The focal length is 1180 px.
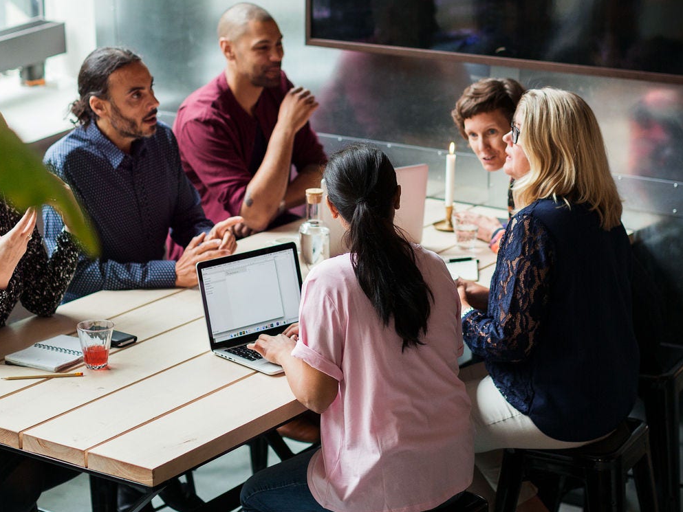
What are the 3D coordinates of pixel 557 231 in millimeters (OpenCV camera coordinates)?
(443, -51, 2448)

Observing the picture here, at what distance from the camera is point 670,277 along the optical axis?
138 inches

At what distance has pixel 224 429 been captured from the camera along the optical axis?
2.16 m

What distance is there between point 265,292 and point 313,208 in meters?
0.65

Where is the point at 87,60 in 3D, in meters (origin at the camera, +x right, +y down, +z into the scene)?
(-0.70, -0.54, 3.17)

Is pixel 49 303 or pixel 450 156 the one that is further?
pixel 450 156

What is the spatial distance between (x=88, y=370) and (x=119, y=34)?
231cm

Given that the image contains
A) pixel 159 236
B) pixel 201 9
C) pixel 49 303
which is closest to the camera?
pixel 49 303

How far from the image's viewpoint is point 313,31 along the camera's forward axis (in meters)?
3.96

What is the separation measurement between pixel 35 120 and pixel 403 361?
2608 mm

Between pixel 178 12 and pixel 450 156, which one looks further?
pixel 178 12

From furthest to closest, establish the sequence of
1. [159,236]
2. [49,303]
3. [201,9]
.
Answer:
1. [201,9]
2. [159,236]
3. [49,303]

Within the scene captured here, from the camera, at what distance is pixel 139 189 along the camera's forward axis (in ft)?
10.6

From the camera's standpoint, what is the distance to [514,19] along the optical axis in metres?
3.55

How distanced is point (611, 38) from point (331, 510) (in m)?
1.74

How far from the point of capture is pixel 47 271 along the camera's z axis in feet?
9.07

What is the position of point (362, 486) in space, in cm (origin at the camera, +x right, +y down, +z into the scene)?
(4, 43, 223)

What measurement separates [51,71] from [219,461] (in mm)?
1889

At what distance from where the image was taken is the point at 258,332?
2.61 metres

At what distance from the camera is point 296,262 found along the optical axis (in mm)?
2662

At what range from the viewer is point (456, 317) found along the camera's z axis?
229 centimetres

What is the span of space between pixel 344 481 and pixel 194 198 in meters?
1.37

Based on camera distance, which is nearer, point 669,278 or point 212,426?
point 212,426
